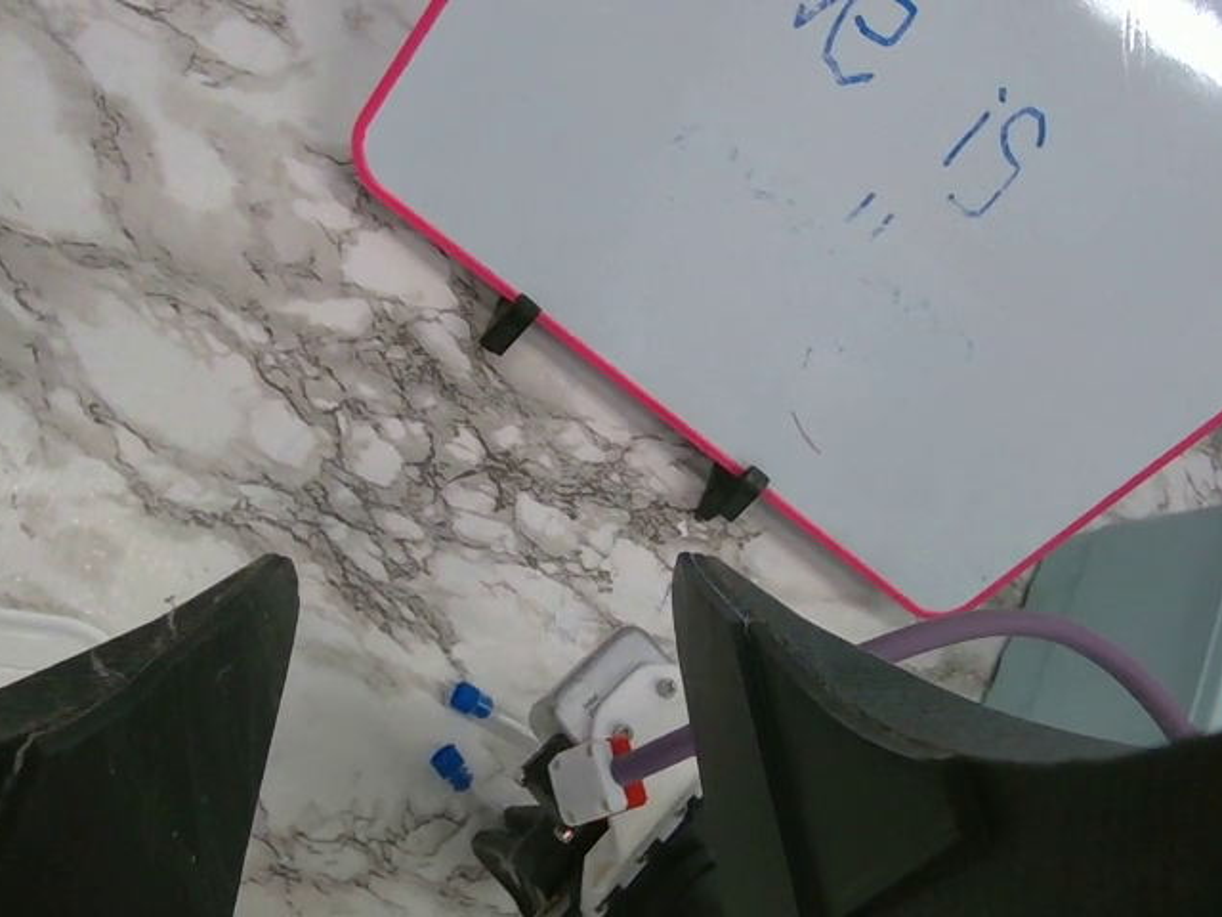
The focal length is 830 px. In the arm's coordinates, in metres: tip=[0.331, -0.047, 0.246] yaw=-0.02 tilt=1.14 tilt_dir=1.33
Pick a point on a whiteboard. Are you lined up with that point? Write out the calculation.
Whiteboard: pixel (923, 234)
Where the gripper would land if lowered straight down: (268, 619)
Gap right in the picture ≈ 0.255 m
Gap up in the picture ≈ 0.172 m
Picture right, in the arm's axes = (cos(yaw), sin(yaw)) = (cos(-0.02), sin(-0.02)) = (1.000, -0.020)
Picture up, in the arm's axes = (-sin(yaw), cos(yaw)) = (0.020, 1.000)
Move = gap right · picture right + gap up · picture up = 0.255 · (1.000, -0.020) + 0.172 · (0.020, 1.000) = (0.258, 0.167) m
Target = tip + move = (0.331, -0.047) + (0.258, 0.167) = (0.589, 0.120) m
Length of the move = √(0.258² + 0.167²) = 0.307 m
Lined up (within 0.02 m)? 0.307 ≥ 0.02, so no
